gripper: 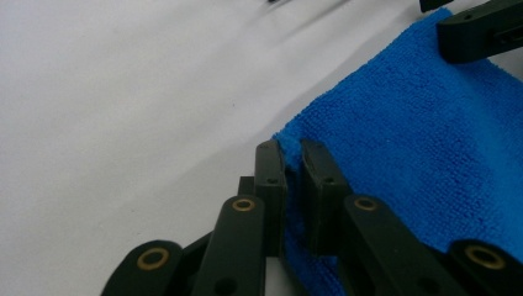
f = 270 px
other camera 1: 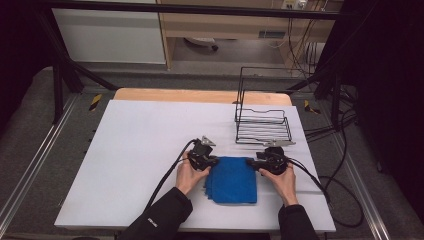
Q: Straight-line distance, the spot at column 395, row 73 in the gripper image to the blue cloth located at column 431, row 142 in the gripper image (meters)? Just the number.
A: 0.03
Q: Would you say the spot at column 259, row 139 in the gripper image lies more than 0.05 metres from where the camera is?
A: Yes.
